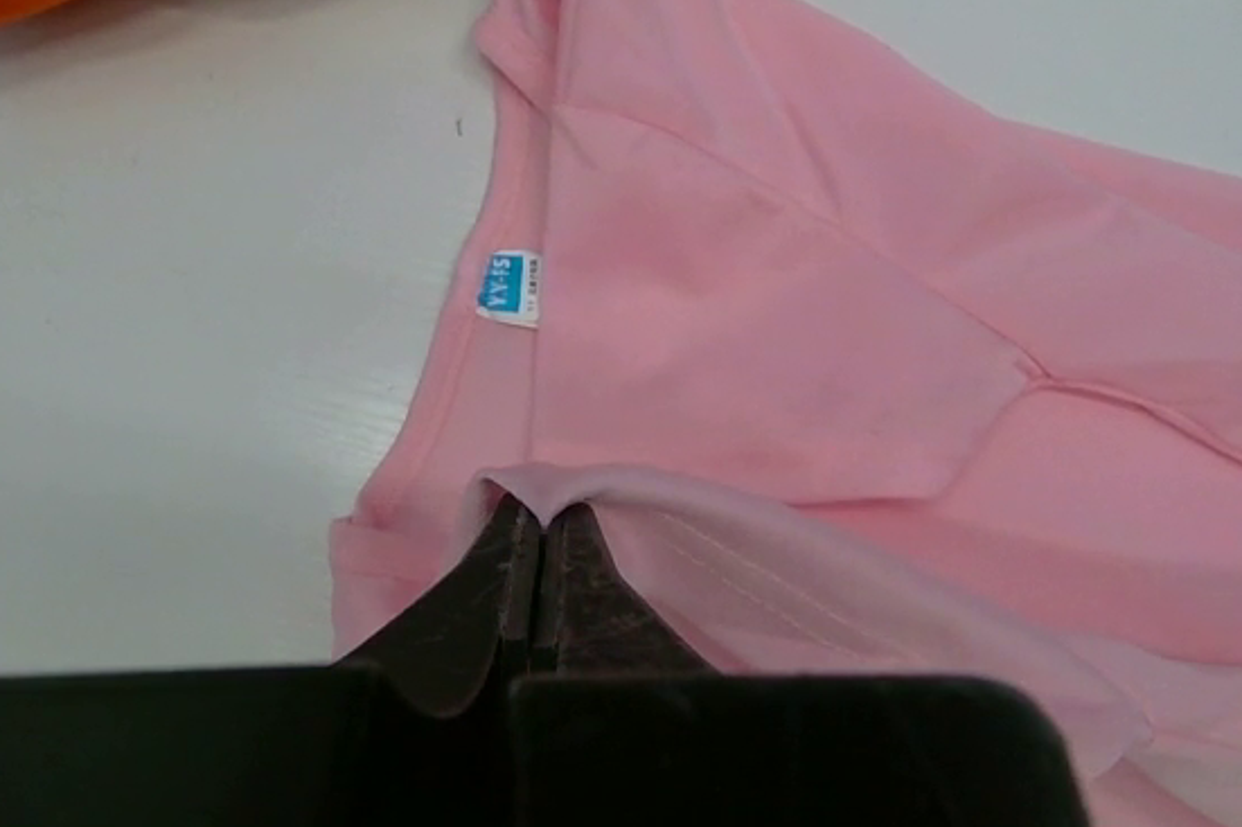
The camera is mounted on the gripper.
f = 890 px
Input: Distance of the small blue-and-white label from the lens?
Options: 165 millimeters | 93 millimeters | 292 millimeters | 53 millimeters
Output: 292 millimeters
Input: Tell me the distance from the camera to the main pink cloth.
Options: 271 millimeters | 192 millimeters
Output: 271 millimeters
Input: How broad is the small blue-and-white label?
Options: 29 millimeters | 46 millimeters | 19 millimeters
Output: 19 millimeters
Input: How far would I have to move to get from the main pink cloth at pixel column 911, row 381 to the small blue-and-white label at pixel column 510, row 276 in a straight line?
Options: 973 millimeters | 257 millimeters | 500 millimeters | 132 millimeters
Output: 132 millimeters
